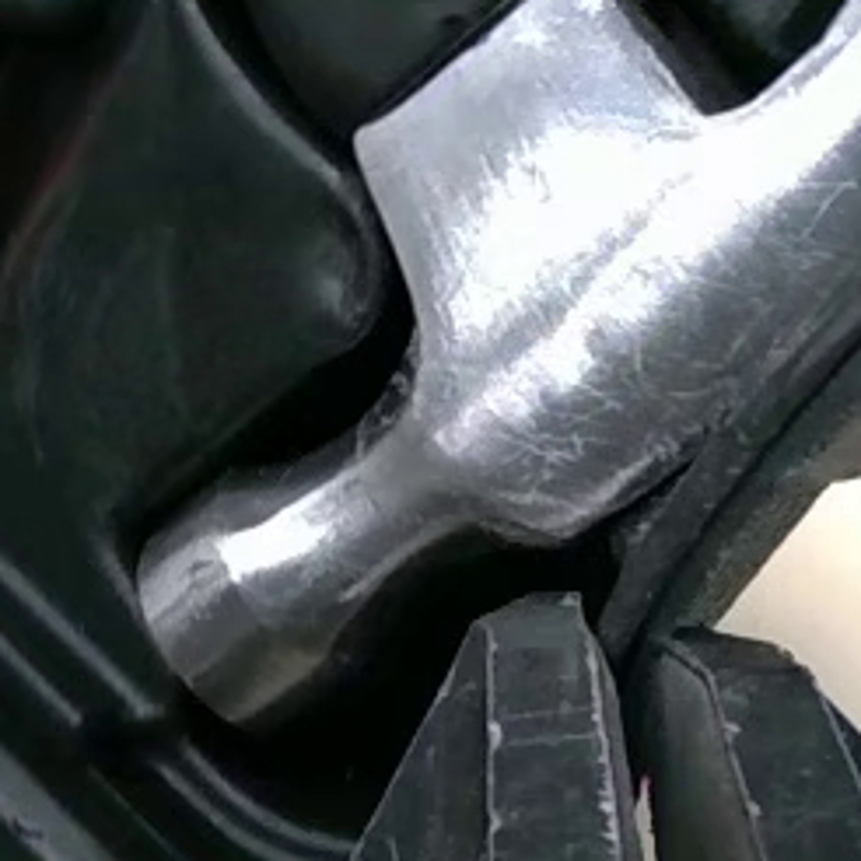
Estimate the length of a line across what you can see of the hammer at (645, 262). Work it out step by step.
True size ≈ 3.4 cm
Endpoints: (459, 54), (751, 381)
Apparent size = √((751 − 459)² + (381 − 54)²) = 438 px
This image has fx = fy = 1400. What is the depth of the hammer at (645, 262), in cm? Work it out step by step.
Depth = focal length × true size / apparent size = 1400 × 3.4 / 438 = 10.9 cm
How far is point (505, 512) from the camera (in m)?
0.111
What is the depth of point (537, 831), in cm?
7.5
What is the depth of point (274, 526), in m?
0.119
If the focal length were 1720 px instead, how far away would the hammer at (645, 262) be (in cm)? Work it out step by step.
Depth = focal length × true size / apparent size = 1720 × 3.4 / 438 = 13.4 cm
